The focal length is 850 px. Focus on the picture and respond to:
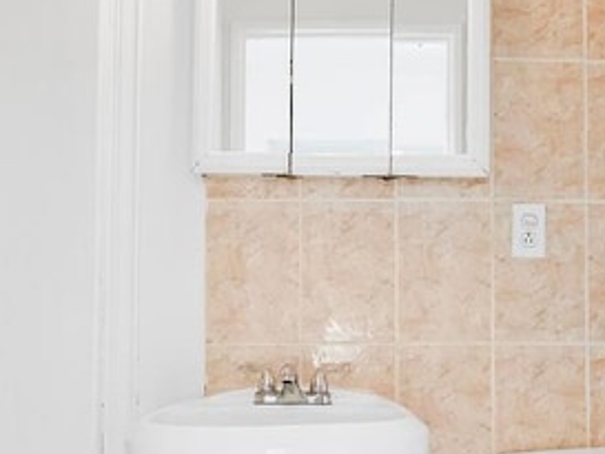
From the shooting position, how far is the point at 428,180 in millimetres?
1625

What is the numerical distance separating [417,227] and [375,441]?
515mm

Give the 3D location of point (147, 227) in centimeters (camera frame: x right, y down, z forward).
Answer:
(-29, 0, 164)

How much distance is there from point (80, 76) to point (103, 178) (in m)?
0.19

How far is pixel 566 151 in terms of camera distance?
5.33 feet

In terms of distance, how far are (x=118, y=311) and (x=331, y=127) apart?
1.73 feet

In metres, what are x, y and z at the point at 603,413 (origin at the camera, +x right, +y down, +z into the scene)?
(0.58, 0.36, 1.59)

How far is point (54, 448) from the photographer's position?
157 centimetres

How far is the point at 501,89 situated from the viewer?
164 cm

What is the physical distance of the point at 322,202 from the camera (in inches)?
64.2

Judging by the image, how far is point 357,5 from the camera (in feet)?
5.23

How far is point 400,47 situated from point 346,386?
641mm

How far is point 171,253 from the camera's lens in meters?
1.63

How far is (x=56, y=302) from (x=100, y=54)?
0.47 metres

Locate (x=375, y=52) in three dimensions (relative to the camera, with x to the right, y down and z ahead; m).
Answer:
(0.14, -0.32, 1.58)

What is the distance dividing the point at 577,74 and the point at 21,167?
1065mm

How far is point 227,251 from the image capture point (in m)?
1.63

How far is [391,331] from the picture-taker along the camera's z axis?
63.3 inches
